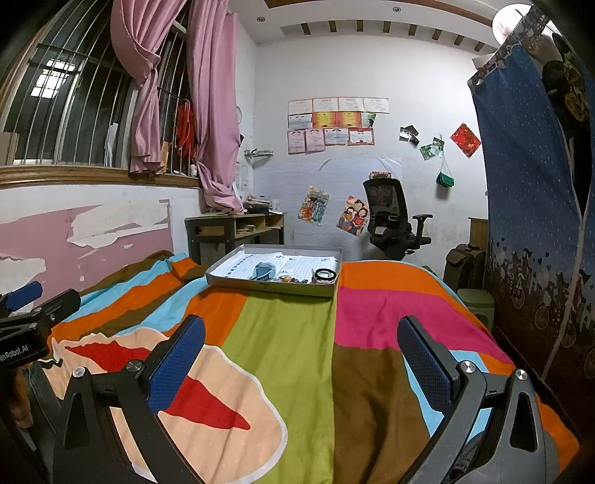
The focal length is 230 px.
Question: camera to the shallow grey cardboard tray at <271, 288> distance pls
Answer: 52.9 centimetres

Question: Give an estimate of the distance between the shallow grey cardboard tray at <271, 288> and the striped multicolour bedspread at <290, 335>.
Answer: 13.7 centimetres

Question: What's the distance from my viewpoint to the surface at <210, 184>?
Answer: 155.4 centimetres

Question: Does the striped multicolour bedspread at <290, 335> appear deeper in the image than the surface at <292, 102>? True or false?
Answer: false

Question: What's the length of the vector from the surface at <447, 344> to the surface at <210, 184>?
Answer: 167.3 centimetres

Question: Tell me the distance from the viewpoint to the surface at <349, 319>.
Answer: 46.3 centimetres

